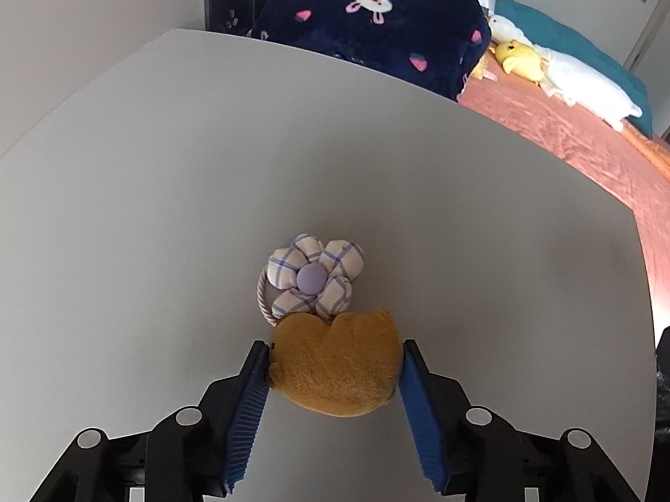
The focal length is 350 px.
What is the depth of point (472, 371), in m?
0.132
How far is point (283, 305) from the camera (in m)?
0.126
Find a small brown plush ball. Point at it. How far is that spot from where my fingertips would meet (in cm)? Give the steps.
Where the fingertips would meet: at (335, 365), depth: about 13.1 cm
Small brown plush ball: at (341, 370), depth: about 10.3 cm
Ahead = object depth - fingertip depth = 10.3 - 13.1 = -2.8 cm
Right of the fingertips: about 0.2 cm
Down from the fingertips: about -0.5 cm
Distance = sqrt(ahead^2 + right^2 + down^2) = sqrt((-2.8)^2 + 0.2^2 + (-0.5)^2) = 2.9 cm
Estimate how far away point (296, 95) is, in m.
0.209
